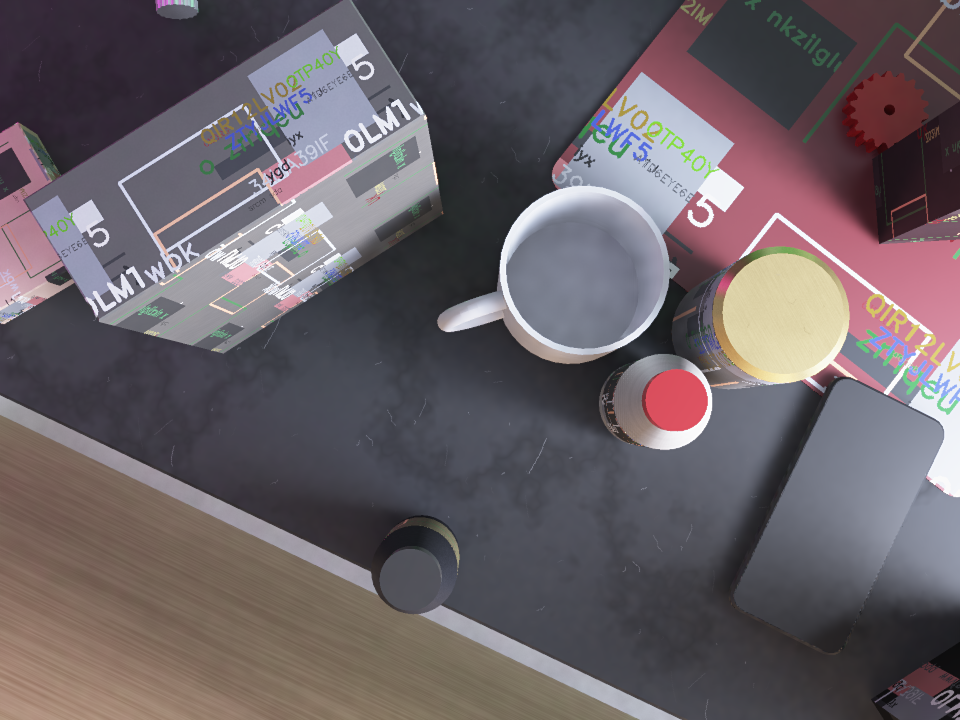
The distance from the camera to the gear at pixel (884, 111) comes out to 0.657 metres.
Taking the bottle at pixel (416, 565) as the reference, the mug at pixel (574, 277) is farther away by 0.107 metres.
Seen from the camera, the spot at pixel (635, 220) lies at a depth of 0.579 metres.
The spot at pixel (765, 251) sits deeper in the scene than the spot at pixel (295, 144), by 0.092 metres.
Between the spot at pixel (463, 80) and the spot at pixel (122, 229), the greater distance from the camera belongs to the spot at pixel (463, 80).
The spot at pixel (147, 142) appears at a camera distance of 0.442 metres.
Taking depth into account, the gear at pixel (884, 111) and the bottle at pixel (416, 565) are 0.384 metres apart.
